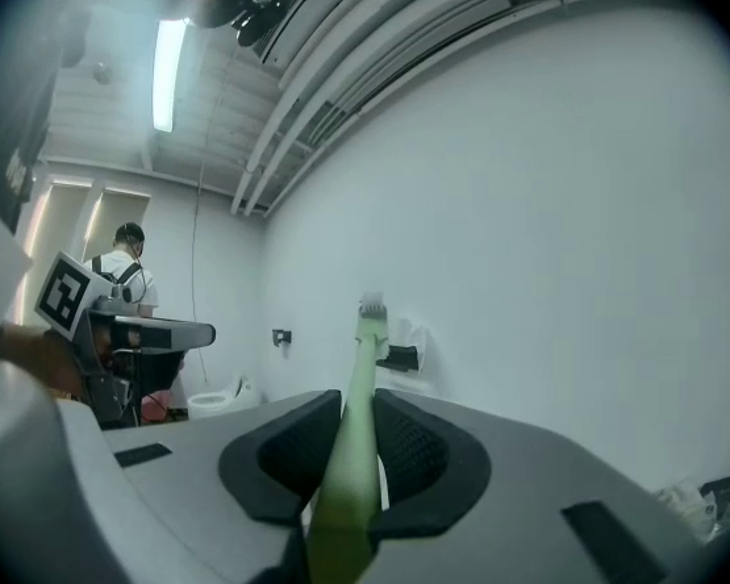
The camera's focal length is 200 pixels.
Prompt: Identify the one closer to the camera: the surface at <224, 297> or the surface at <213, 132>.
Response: The surface at <213, 132> is in front.

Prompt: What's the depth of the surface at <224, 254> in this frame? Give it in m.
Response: The camera is 2.13 meters from the surface at <224, 254>.

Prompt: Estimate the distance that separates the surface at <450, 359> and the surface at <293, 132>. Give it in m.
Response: The distance is about 1.73 meters.

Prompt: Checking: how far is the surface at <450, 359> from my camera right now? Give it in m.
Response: 0.65 meters.

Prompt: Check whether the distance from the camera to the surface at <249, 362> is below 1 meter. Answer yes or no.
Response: no

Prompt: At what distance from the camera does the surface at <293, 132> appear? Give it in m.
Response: Around 1.19 meters.

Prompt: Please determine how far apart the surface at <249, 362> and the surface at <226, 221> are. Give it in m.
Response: It comes to 1.81 meters.

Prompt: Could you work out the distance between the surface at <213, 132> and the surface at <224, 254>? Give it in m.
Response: Somewhere around 1.38 meters.

